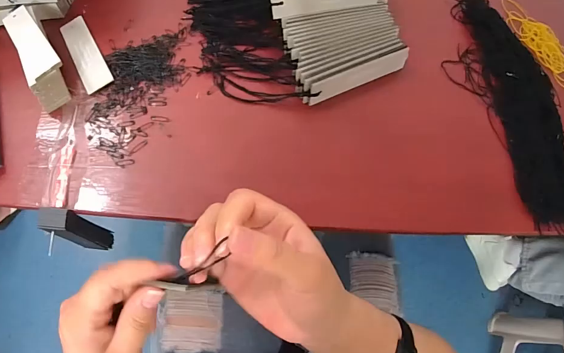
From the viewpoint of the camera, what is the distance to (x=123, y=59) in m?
0.361

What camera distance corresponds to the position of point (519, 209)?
36.5 cm

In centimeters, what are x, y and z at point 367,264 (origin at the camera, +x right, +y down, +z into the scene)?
(14.1, 13.4, 57.0)

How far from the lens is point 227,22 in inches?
15.18

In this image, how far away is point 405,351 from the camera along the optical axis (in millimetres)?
280

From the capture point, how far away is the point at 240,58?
0.369 meters

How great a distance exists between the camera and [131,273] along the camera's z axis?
202 mm

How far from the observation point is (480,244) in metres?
1.013

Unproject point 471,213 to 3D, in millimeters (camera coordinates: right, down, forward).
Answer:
(205, 35, 357)

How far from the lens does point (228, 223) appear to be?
202mm

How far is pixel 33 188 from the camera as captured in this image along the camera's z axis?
12.05 inches
